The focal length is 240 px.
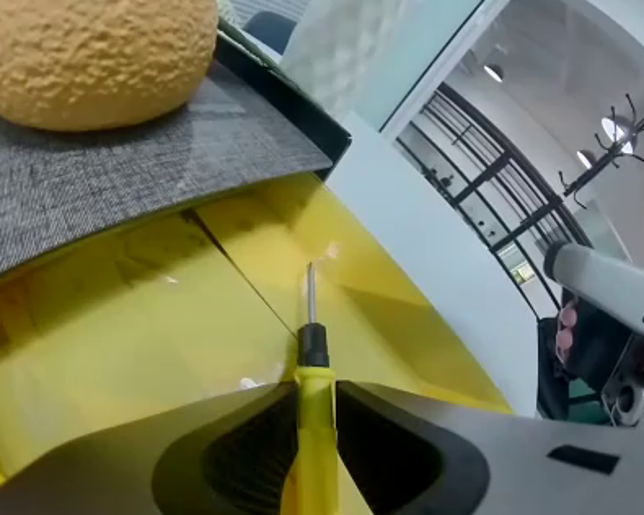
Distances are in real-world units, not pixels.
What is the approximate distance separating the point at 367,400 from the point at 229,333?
0.228 ft

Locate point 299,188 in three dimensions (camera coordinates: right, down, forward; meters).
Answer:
(-0.014, -0.042, 0.143)

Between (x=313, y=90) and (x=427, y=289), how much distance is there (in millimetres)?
198

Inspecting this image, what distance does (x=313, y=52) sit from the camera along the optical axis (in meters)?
0.141

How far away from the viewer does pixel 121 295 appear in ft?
0.299

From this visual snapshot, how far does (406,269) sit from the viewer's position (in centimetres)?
22.6

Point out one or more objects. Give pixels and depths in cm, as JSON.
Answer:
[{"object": "screwdriver", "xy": [312, 387], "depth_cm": 10.6}, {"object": "yellow container", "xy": [106, 347], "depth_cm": 7.8}]

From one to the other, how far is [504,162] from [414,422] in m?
1.907

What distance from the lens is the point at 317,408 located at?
101mm

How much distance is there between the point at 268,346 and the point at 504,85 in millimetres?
4286

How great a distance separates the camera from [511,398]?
20.1cm

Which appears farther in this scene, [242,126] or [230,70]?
[230,70]

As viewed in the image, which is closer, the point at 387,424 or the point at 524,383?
the point at 387,424

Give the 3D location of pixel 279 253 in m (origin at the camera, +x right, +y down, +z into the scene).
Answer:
(-0.026, -0.003, 0.151)

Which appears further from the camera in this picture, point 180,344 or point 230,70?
point 230,70

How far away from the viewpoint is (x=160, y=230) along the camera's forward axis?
116mm

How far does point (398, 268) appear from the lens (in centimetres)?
13.0

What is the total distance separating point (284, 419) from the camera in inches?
3.40
